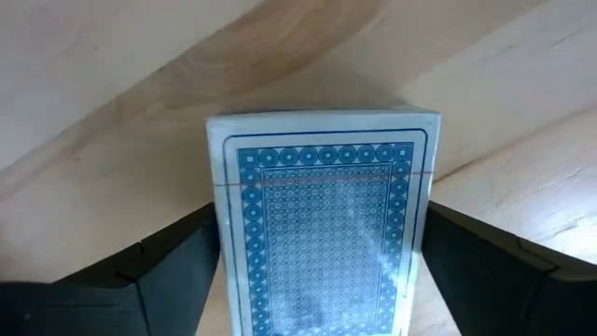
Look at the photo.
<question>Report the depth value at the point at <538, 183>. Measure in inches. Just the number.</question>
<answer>4.8</answer>
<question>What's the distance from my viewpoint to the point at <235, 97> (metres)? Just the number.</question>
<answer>0.100</answer>
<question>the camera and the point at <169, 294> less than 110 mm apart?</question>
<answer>yes</answer>
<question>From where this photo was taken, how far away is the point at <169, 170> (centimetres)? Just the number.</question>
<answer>10.7</answer>
